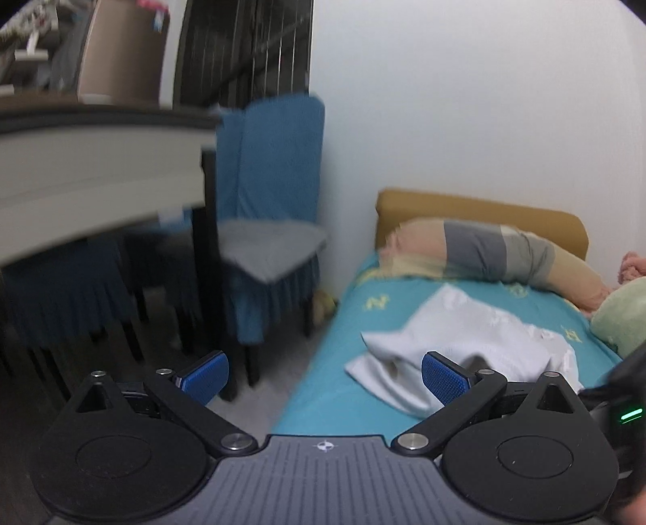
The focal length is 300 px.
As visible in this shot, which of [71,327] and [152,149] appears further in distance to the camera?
[71,327]

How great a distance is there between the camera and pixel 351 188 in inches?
44.42

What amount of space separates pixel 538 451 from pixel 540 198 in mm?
1139

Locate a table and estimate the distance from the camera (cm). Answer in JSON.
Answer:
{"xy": [93, 162], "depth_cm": 32.0}

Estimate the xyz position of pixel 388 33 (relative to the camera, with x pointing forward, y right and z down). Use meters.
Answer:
(0.861, 0.253, -0.960)

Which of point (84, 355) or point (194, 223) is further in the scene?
point (84, 355)

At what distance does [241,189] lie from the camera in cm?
111.0

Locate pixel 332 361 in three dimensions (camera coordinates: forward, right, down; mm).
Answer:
(416, 12, 120)

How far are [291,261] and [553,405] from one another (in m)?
0.770

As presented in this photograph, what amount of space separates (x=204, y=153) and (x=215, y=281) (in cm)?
31.6

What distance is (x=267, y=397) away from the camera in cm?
87.0

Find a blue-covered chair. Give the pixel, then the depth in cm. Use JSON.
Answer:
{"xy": [279, 165], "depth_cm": 101.4}

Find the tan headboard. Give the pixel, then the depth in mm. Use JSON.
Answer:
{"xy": [485, 210], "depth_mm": 884}

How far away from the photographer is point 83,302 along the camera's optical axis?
64.4 cm

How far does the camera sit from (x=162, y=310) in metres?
1.307

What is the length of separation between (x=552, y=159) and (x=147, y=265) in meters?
1.546

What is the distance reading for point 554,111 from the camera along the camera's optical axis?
0.713 meters

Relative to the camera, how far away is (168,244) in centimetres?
82.0

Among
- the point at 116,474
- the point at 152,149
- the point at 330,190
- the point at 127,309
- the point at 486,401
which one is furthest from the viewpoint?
the point at 330,190

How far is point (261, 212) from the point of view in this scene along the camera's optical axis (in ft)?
3.557
